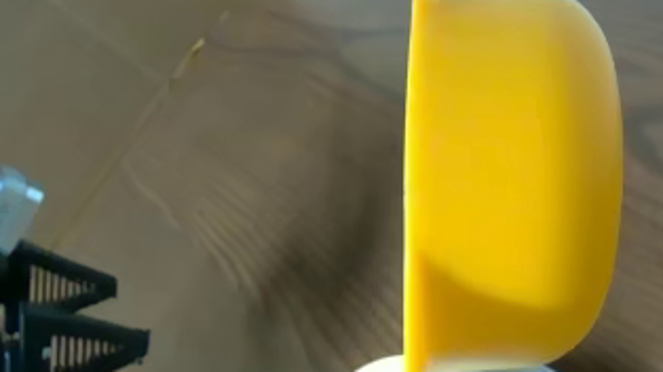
1. Find the depth of pixel x=319, y=72. Give it in inches. No need to be exact. Tell me briefly.
I'd say 29 inches.
2. Say the depth of pixel x=419, y=292. Give it in inches. No need to be exact. Tell me briefly.
It's roughly 3 inches from the lens.
3. Which is at a greater distance from the camera, pixel x=562, y=165 or pixel x=138, y=225? Tell me briefly.
Probably pixel x=138, y=225.
4. i need the depth for pixel x=134, y=324
Give it in inches. No need to be exact. Tell me briefly.
Estimated at 28 inches.
5. Depth of pixel x=431, y=256 from the viewer in inches? No need to be exact. Tell me briefly.
Its depth is about 3 inches.
6. How far away from the viewer does pixel x=524, y=299 sit in inches? No need to be exact. Tell me briefly.
Close to 3 inches.
7. Can you estimate how far pixel x=319, y=72 is from pixel x=524, y=299 in inches? No need to be exact. Tell me briefly.
Straight line: 26 inches.
